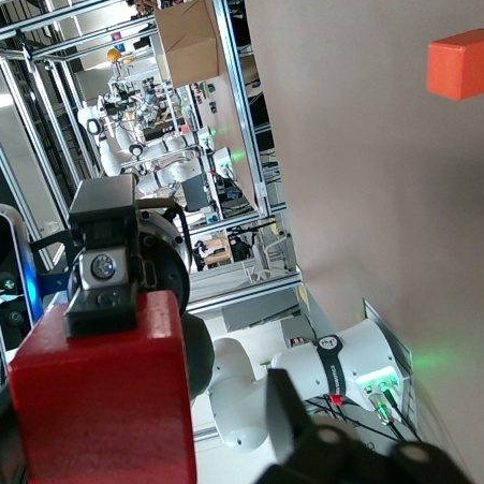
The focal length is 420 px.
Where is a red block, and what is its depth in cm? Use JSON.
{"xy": [101, 400], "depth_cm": 12.2}
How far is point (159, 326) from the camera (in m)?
0.130
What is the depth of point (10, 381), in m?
0.121
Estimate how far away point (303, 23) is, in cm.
85.9
